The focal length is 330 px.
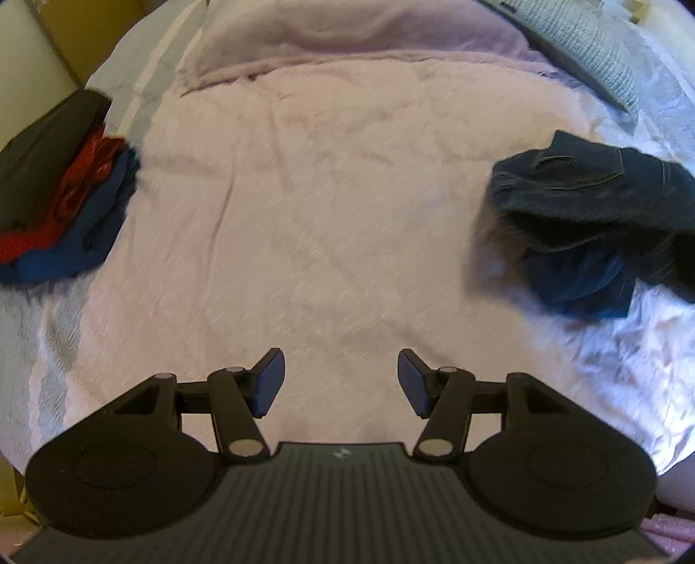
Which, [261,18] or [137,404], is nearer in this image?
[137,404]

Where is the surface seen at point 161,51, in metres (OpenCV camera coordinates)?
(-0.406, -0.508, 0.485)

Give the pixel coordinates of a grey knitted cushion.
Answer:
(577, 48)

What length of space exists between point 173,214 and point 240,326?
0.174 m

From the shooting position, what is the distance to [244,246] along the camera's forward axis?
330 millimetres

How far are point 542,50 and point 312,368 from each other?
70.5 centimetres

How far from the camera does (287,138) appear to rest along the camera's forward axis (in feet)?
1.257

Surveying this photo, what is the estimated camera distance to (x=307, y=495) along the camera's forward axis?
4.8 centimetres

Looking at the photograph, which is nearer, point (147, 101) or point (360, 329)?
point (360, 329)

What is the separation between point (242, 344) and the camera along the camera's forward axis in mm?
292

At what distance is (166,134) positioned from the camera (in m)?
0.410

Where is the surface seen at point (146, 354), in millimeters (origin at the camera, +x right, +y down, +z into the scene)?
(-199, 74, 273)

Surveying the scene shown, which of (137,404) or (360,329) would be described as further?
(360,329)

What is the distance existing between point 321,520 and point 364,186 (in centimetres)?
34.5

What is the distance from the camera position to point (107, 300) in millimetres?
296

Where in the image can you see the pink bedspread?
(325, 216)

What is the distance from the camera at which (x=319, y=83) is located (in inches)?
16.68

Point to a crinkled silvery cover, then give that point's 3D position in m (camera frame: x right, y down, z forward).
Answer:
(607, 368), at (0.310, 0.102, 0.274)

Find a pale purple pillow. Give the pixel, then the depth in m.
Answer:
(348, 39), 0.441 m

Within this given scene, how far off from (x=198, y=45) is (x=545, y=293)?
67.1 cm

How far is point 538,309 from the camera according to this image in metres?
0.308
